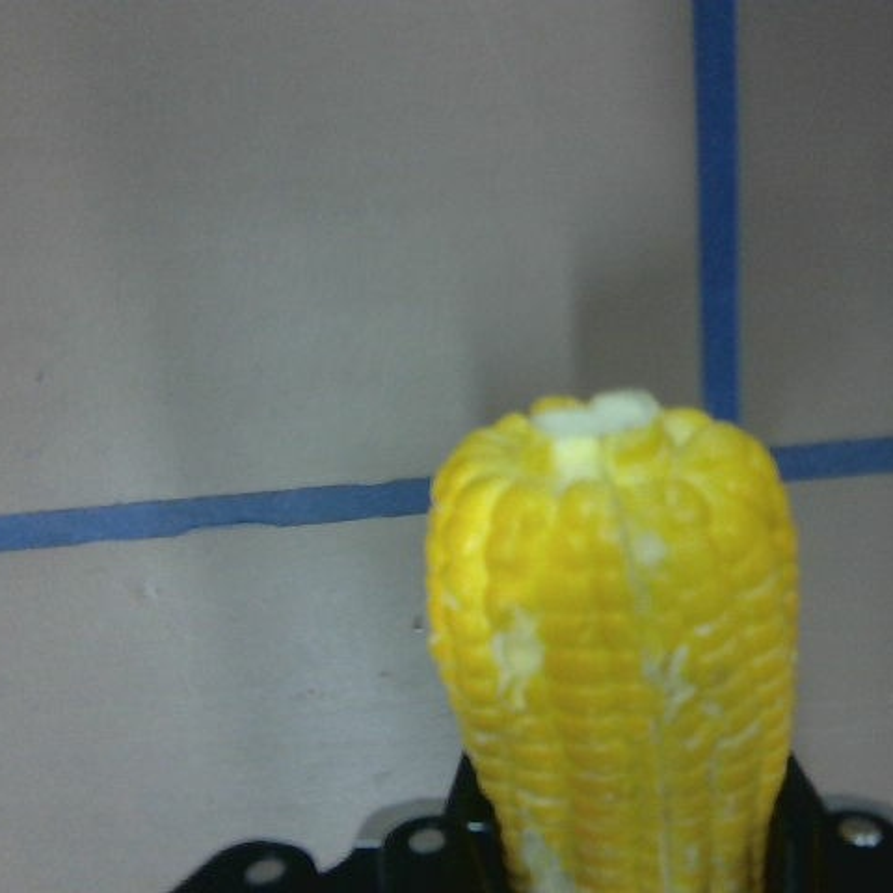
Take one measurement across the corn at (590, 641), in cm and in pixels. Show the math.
Actual size ≈ 5.0 cm
Opposite edges: (430, 641), (795, 641)
Size in the image = 795 − 430 = 365 px
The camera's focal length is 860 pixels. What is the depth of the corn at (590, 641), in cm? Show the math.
Depth = focal length × actual size ÷ size in the image = 860 × 5.0 ÷ 365 = 11.8 cm
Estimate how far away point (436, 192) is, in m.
0.207
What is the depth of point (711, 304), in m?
0.216
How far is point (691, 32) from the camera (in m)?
0.199
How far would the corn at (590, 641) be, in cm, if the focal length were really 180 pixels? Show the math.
Depth = focal length × actual size ÷ size in the image = 180 × 5.0 ÷ 365 = 2.5 cm
